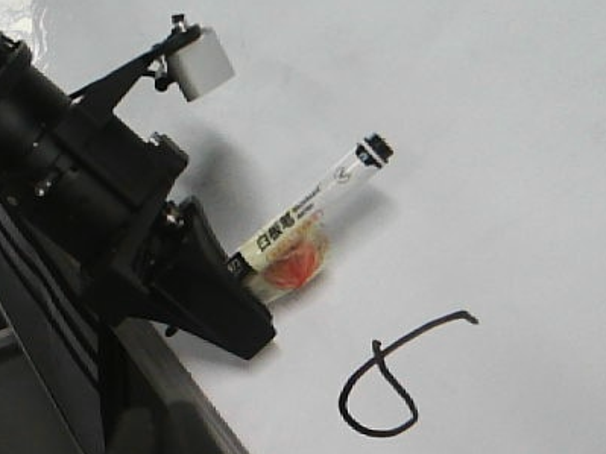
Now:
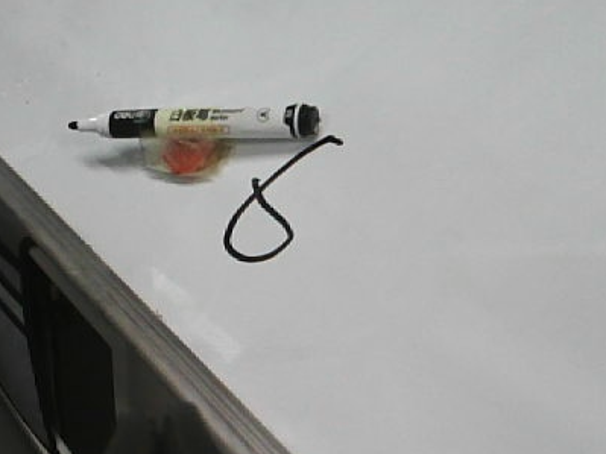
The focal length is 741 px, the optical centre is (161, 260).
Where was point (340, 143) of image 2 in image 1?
[476, 322]
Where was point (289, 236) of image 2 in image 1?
[413, 416]
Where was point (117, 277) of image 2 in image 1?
[220, 417]
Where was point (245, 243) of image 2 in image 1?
[362, 412]
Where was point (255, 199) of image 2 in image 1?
[376, 364]
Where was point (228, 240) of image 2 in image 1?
[344, 403]
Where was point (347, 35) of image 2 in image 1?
[486, 196]
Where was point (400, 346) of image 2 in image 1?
out of view
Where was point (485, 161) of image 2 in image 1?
out of view
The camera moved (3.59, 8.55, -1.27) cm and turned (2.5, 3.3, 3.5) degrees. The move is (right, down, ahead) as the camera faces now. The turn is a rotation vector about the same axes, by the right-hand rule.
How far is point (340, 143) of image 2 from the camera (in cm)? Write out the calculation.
In image 1: (476, 322)
Lens distortion: small
Without the rotation = (476, 322) rotated by (-2.5, -3.3, -3.5) degrees = (432, 335)
Parallax in y = 335 - 143 = 192 px
Pixels from centre = 335 - 260 = 75 px
Depth = (focal length * move down - pixels from centre * move ahead) / parallax = (741 * 8.55 - 75 * (-1.27)) / 192 = (6335.55 - (-95.25)) / 192 = 6430.8 / 192 = 33.5 cm
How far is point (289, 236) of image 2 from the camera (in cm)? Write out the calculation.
In image 1: (413, 416)
Lens distortion: small
Without the rotation = (413, 416) rotated by (-2.5, -3.3, -3.5) degrees = (378, 433)
Parallax in y = 433 - 236 = 197 px
Pixels from centre = 433 - 260 = 173 px
Depth = (focal length * move down - pixels from centre * move ahead) / parallax = (741 * 8.55 - 173 * (-1.27)) / 197 = (6335.55 - (-219.71)) / 197 = 6555.26 / 197 = 33.3 cm
